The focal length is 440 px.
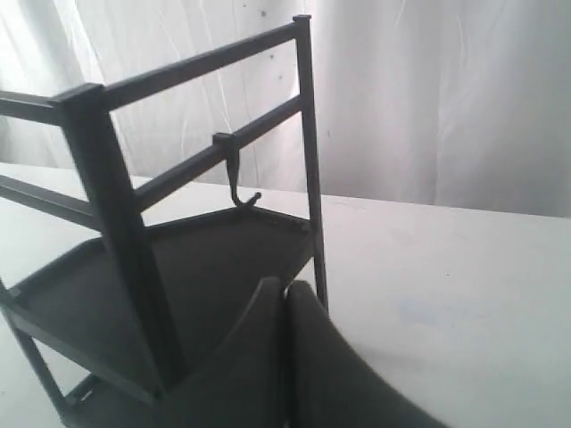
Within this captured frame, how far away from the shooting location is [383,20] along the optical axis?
75.0 centimetres

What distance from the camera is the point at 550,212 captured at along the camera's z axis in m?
0.809

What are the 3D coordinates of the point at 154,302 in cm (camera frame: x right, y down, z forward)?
(-7.9, 6.5, 26.8)

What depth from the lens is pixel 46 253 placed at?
0.816 m

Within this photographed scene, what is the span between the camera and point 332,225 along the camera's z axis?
2.553 ft

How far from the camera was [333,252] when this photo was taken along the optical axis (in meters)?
0.711

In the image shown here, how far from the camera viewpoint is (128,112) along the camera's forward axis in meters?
1.047

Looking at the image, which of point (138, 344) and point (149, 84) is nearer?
point (149, 84)

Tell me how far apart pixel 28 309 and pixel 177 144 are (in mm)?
678

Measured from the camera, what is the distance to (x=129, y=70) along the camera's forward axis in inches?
39.65

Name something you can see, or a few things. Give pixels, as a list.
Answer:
- rack hook [234, 168]

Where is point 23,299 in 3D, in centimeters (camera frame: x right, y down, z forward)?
(-24.4, 9.7, 41.6)

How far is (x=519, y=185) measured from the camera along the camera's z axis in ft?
2.639

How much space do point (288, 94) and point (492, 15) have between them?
374mm

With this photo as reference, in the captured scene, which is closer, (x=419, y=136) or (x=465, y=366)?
(x=465, y=366)

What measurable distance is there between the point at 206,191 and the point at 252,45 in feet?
2.196

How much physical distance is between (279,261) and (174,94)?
664mm

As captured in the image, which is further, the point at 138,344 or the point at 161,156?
the point at 161,156
